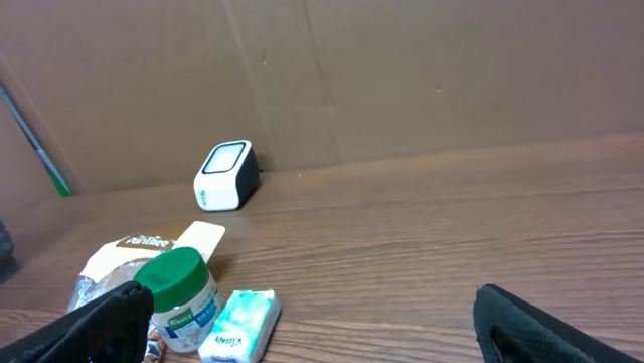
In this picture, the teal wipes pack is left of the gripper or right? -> Left.
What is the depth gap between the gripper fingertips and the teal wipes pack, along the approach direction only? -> 129 millimetres.
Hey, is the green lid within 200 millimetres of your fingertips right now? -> No.
